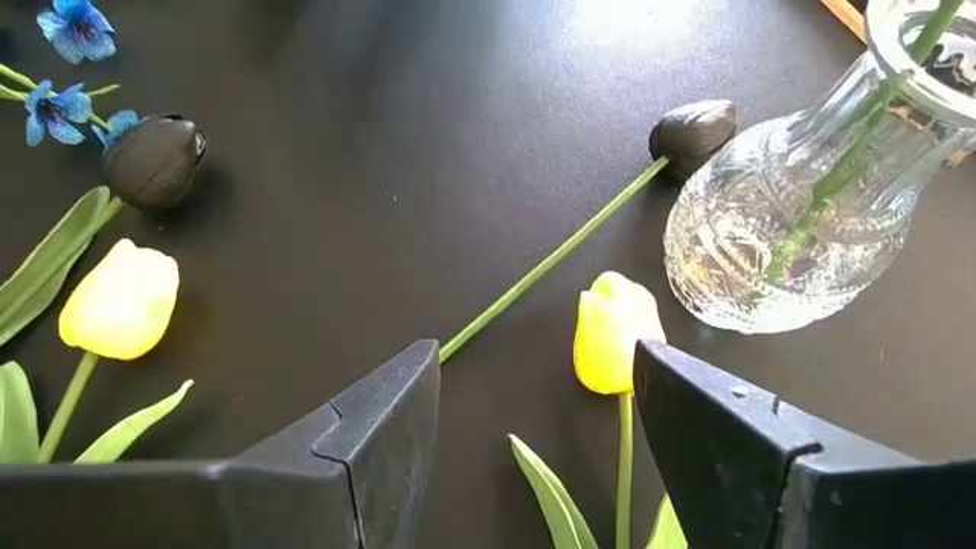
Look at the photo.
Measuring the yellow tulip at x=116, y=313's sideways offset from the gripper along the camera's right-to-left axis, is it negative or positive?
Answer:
Positive.
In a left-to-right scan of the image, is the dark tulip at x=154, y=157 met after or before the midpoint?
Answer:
Before.
